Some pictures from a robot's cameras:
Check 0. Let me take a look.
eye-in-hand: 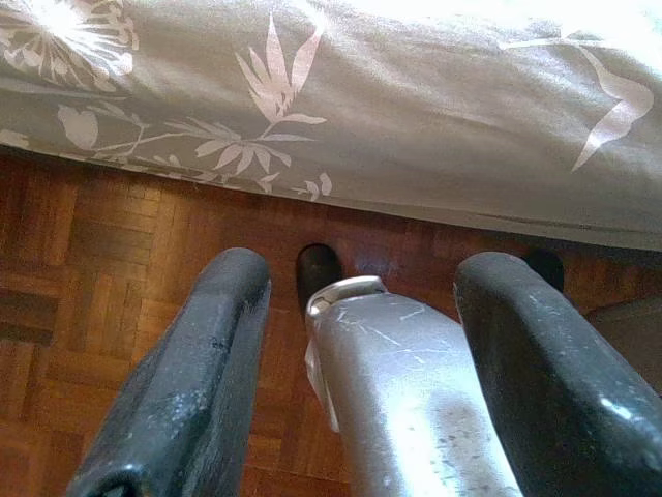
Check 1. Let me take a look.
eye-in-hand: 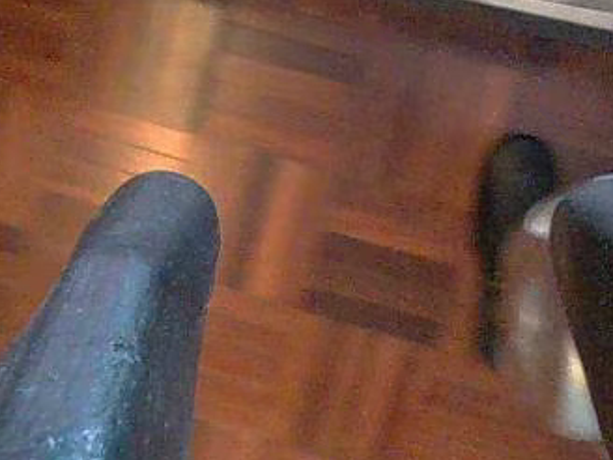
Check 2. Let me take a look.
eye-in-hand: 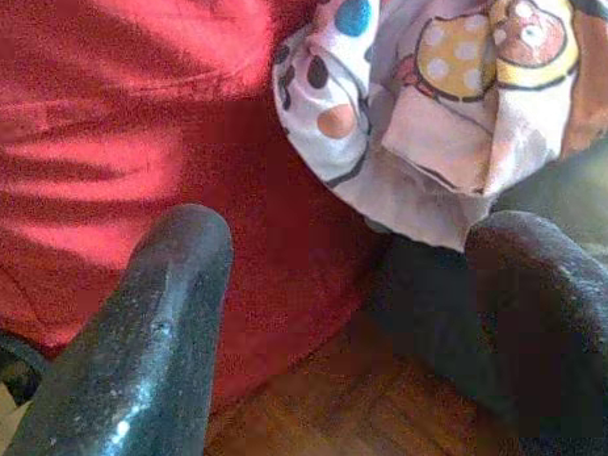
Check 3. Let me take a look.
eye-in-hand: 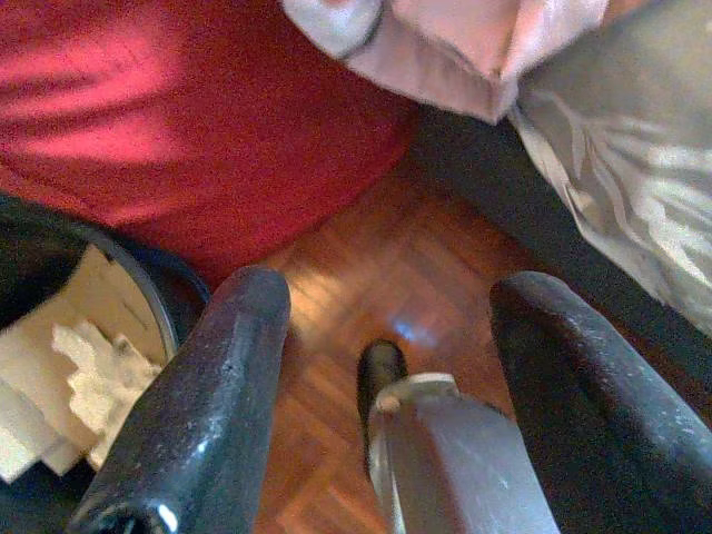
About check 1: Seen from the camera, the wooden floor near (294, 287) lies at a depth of 69.1 cm.
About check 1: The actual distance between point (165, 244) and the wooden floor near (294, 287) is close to 61.4 cm.
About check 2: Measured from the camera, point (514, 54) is 32.8 cm away.
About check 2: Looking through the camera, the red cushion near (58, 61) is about 23.9 cm away.
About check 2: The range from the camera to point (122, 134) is 31.2 cm.
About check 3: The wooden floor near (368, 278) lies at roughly 66.9 cm from the camera.
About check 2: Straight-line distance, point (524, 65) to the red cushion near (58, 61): 26.6 cm.
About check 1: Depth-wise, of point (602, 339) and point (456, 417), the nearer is point (602, 339).
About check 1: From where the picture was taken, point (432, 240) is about 67.1 cm away.
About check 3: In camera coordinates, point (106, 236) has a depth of 39.1 cm.
